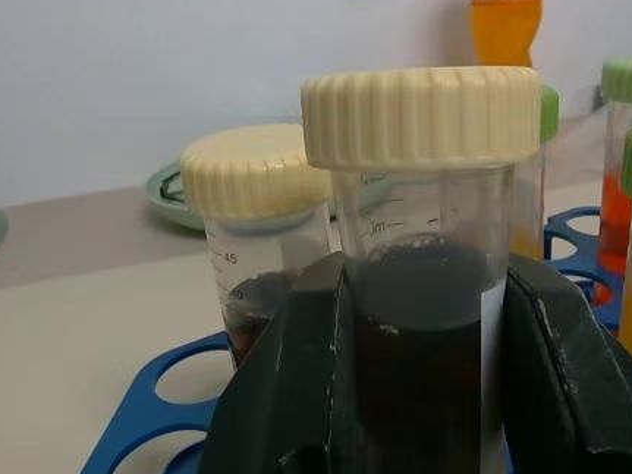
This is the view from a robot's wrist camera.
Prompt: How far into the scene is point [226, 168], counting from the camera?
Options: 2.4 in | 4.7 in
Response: 4.7 in

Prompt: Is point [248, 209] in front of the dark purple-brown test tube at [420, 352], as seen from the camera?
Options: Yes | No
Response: No

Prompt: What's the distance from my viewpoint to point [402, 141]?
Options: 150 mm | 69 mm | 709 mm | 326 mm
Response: 69 mm

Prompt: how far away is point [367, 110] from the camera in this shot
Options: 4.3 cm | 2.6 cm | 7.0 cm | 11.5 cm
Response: 7.0 cm

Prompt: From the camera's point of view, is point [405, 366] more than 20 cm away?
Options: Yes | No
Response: No

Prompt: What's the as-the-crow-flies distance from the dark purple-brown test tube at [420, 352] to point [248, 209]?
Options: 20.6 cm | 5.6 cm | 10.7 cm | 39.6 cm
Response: 5.6 cm

